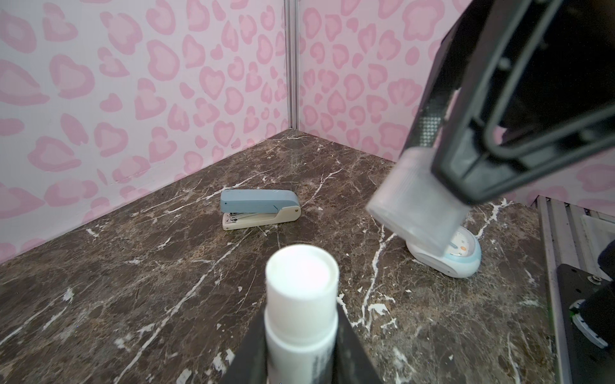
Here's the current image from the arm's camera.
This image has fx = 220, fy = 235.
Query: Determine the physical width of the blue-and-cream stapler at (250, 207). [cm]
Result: 6.5 cm
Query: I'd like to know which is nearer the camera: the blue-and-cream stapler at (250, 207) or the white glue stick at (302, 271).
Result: The white glue stick
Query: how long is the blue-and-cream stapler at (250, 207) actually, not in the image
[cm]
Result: 14.1 cm
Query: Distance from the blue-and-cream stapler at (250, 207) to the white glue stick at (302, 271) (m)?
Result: 0.340 m
